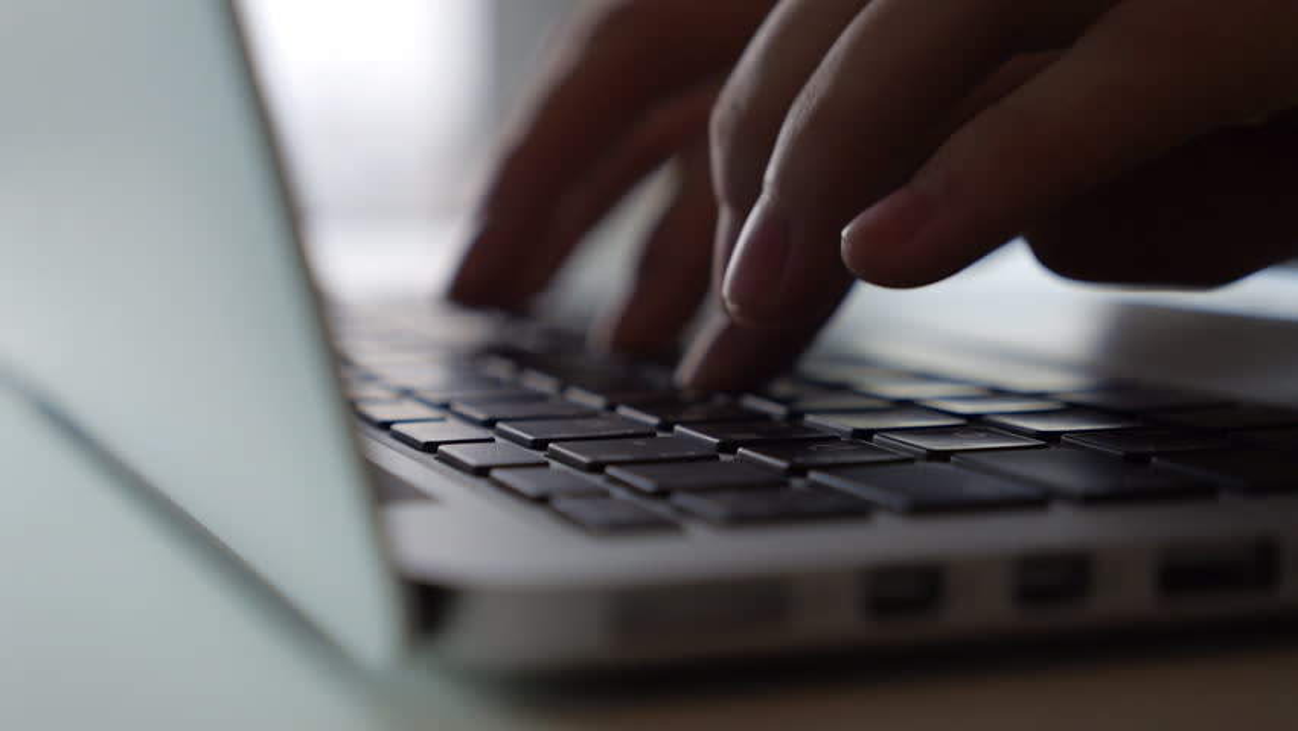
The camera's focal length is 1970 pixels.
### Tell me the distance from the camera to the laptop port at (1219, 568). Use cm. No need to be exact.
~19 cm

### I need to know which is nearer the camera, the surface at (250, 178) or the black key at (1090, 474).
the surface at (250, 178)

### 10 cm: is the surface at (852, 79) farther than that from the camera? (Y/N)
Y

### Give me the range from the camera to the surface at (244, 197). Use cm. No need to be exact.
~18 cm

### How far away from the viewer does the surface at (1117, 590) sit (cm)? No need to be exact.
~19 cm

